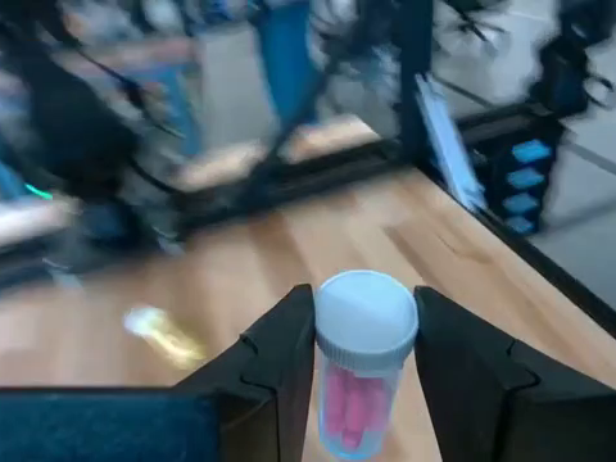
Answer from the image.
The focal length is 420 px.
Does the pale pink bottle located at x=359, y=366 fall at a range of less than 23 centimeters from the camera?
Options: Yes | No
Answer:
Yes
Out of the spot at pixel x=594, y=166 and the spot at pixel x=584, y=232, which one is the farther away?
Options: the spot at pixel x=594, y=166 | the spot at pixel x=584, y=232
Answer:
the spot at pixel x=594, y=166
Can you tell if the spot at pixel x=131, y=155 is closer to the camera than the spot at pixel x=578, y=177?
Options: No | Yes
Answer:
Yes
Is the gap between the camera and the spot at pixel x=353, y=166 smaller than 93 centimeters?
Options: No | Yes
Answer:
Yes
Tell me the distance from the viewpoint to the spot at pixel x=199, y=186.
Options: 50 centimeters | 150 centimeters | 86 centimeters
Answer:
50 centimeters
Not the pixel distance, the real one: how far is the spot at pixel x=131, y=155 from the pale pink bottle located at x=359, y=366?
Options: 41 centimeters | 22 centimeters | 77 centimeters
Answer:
41 centimeters
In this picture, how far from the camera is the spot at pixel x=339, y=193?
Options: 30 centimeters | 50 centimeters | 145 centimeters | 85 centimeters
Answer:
50 centimeters
